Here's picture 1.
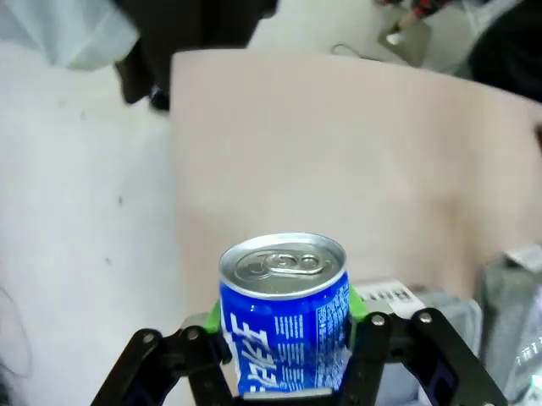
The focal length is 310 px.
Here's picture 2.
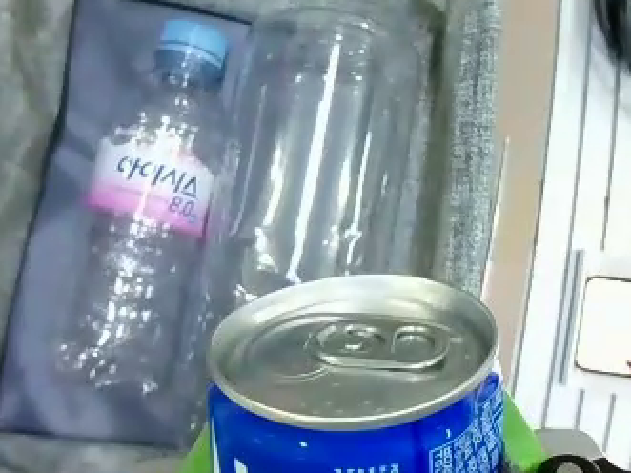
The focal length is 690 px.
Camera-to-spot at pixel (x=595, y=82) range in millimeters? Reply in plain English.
It's 533 mm away.
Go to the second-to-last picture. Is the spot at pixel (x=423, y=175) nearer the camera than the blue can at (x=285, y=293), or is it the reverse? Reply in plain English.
The blue can at (x=285, y=293) is closer.
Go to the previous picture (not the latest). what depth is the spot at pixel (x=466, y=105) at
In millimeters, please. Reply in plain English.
Maybe 403 mm.
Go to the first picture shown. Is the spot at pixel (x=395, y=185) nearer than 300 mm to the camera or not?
no
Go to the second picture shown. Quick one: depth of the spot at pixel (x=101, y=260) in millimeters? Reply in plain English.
I'd estimate 291 mm.
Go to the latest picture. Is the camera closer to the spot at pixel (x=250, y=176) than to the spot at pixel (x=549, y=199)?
yes
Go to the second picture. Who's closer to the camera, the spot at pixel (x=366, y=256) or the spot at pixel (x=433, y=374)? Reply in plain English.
I'd say the spot at pixel (x=433, y=374).
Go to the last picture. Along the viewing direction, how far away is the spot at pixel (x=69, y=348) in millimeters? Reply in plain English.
The camera is 306 mm from the spot at pixel (x=69, y=348).
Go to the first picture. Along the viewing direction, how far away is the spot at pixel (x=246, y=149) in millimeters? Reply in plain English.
About 340 mm.
